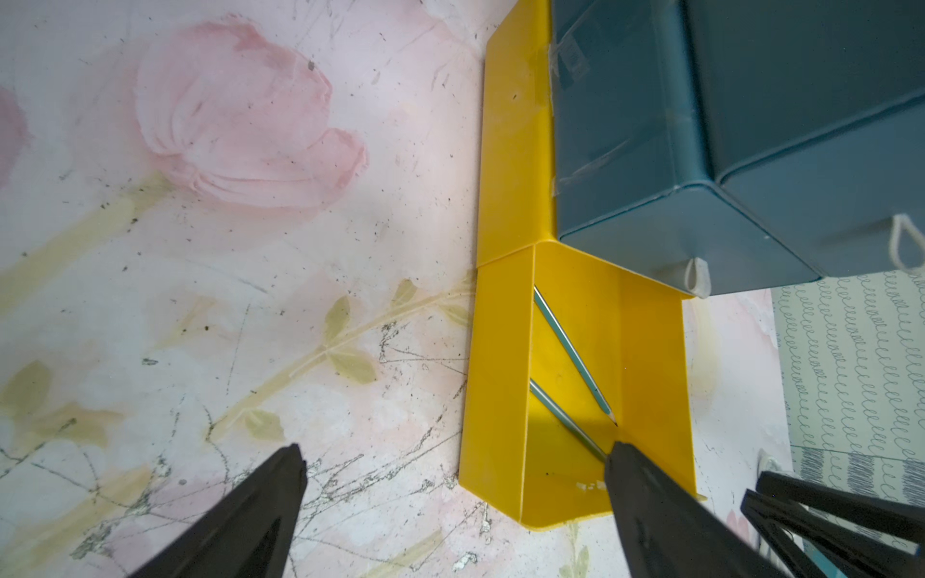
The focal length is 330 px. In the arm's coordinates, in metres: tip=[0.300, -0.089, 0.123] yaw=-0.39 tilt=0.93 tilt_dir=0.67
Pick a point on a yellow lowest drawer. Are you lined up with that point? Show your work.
Yellow lowest drawer: pixel (643, 364)
Where the gripper would land if it went straight down: (351, 431)
Offset right in the image: about 0.257 m
Offset up in the image: about 0.041 m
Image right, in the arm's axes = (cos(yaw), sin(yaw)) = (cos(-0.39), sin(-0.39)) = (0.925, -0.380)
Image up, in the arm's axes = (-sin(yaw), cos(yaw)) = (0.380, 0.925)
Move = offset right * image right + offset up * image up = 0.257 * (0.925, -0.380) + 0.041 * (0.380, 0.925) = (0.253, -0.060) m
Goal = tip + move = (0.300, -0.089) + (0.253, -0.060) = (0.553, -0.149) m
Distance to move = sqrt(0.253^2 + (-0.060)^2) = 0.260 m
Lined up (within 0.02 m)? 0.260 >= 0.02, so no
